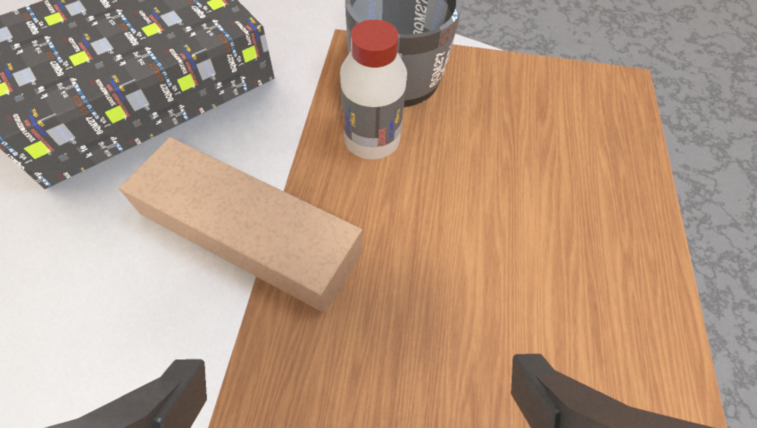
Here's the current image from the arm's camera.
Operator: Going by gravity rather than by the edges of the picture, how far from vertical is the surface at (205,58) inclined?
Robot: ~0°
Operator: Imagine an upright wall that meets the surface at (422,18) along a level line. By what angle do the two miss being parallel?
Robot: ~4°
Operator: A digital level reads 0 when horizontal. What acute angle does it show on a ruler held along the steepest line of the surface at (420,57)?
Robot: ~89°
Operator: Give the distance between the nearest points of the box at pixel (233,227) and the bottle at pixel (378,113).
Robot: ~0.072 meters
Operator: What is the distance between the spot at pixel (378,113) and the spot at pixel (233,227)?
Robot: ~0.123 meters
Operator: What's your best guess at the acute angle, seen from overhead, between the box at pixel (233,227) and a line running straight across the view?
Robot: ~28°
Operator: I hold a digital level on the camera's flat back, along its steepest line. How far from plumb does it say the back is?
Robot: ~60°
